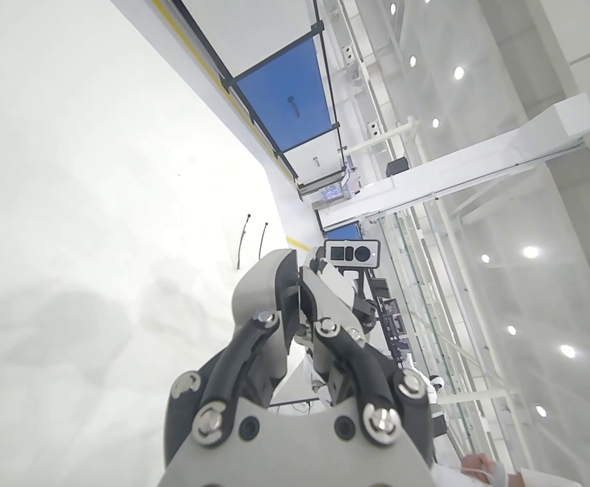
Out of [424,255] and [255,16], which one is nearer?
[255,16]

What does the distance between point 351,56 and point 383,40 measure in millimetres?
779

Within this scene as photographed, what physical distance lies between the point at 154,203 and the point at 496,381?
18.284ft

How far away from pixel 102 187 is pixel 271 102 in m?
2.71

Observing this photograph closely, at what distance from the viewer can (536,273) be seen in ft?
9.61

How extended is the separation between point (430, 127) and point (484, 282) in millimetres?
2794

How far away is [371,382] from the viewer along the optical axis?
6.6 centimetres

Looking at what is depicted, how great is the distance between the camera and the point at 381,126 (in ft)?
14.33

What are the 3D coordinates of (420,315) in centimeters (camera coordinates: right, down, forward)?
(264.0, 150.5, 475.0)

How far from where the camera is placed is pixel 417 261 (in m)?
4.73

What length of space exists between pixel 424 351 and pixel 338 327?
5731 mm

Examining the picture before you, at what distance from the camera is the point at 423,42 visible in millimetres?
3780

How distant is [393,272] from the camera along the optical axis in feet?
16.09

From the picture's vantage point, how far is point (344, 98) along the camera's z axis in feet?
14.45

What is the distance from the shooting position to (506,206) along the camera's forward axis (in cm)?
320.7

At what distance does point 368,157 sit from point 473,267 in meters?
2.72

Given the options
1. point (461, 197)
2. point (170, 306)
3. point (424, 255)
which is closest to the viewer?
point (170, 306)

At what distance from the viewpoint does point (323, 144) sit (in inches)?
132.13

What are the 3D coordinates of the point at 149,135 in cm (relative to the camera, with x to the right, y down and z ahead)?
(-18.9, -14.0, 30.9)

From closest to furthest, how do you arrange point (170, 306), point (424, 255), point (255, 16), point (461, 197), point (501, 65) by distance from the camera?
point (170, 306), point (255, 16), point (501, 65), point (461, 197), point (424, 255)

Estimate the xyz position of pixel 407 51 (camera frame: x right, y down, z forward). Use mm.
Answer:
(1904, -3266, 4156)

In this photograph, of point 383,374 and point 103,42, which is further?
point 103,42

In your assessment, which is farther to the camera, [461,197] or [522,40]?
[461,197]
